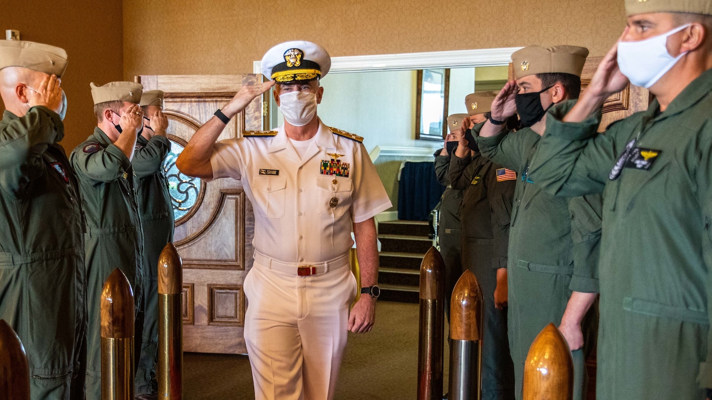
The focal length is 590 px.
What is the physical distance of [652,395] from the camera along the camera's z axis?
114 cm

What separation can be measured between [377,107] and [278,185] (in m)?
6.49

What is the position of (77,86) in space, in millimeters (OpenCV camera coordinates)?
(-1981, -809, 4184)

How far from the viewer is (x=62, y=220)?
2.00 m

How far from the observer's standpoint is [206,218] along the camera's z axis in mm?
4156

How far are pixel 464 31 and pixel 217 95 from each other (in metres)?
1.75

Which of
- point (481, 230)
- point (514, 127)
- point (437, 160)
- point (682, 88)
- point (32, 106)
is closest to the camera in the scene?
point (682, 88)

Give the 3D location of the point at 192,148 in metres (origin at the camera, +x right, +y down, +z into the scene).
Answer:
(-0.55, -0.17, 1.98)

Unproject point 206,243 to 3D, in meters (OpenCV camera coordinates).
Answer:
(-1.06, 0.31, 4.14)

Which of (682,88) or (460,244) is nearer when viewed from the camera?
(682,88)

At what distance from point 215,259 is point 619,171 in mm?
3297

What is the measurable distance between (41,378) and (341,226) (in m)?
1.09

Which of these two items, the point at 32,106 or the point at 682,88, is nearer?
the point at 682,88

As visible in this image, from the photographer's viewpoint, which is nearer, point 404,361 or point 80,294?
point 80,294

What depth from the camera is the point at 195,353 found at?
4254 millimetres

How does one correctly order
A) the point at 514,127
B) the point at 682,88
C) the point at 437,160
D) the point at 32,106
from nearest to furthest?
the point at 682,88 → the point at 32,106 → the point at 514,127 → the point at 437,160

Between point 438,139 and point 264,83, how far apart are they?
7598 mm

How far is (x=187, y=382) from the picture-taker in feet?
11.9

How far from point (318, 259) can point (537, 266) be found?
751mm

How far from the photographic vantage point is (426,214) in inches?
314

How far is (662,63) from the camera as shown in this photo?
1.19 meters

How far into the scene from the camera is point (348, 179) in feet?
6.97

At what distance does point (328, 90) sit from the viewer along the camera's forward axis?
743cm
